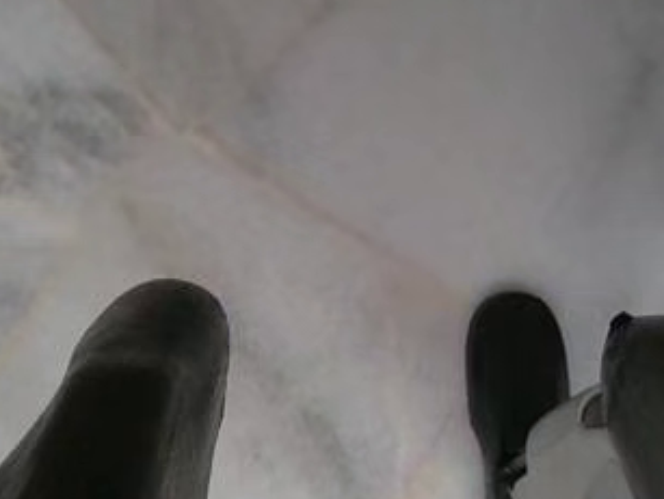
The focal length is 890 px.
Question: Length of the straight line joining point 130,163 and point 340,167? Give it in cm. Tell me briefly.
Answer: Around 15.3 centimetres, point to point.

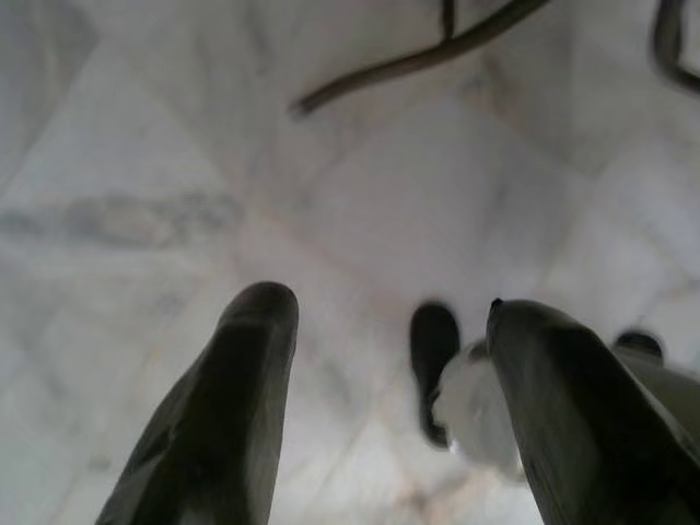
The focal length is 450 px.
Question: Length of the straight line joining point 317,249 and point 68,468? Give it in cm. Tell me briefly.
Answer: Around 47.0 centimetres, point to point.

